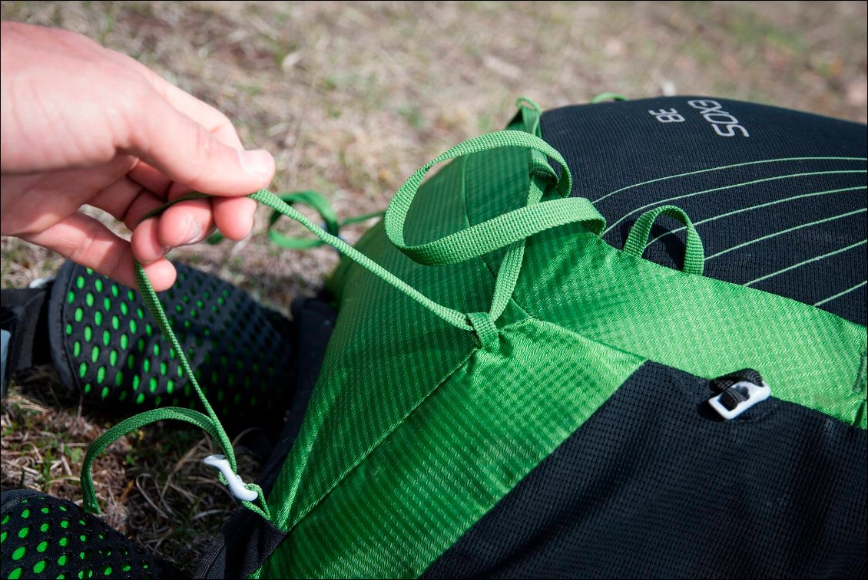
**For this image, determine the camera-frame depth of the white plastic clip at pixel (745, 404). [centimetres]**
45.8 cm

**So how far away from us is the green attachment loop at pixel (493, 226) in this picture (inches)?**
18.8 in

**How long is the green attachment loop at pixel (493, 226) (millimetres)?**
93 mm

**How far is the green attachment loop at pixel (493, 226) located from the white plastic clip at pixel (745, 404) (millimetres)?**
138 mm

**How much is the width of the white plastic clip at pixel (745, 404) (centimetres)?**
1.3 cm

